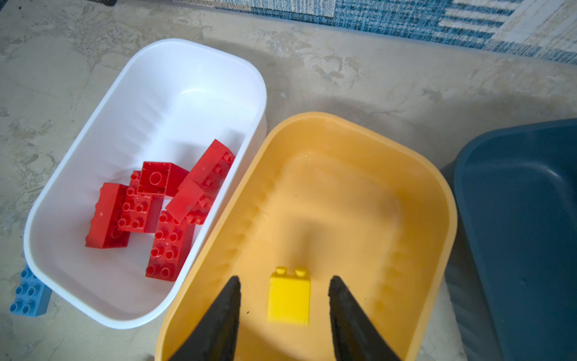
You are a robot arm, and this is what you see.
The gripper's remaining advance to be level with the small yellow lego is 53 millimeters.
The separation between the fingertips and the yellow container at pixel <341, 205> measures 143 millimeters.
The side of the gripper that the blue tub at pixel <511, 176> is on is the right.
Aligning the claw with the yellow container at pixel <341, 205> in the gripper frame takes 64 millimeters to the right and 37 millimeters down.
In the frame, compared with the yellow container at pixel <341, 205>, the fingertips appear lower.
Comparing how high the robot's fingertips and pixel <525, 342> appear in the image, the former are higher.
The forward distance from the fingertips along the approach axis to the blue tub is 127 millimeters.
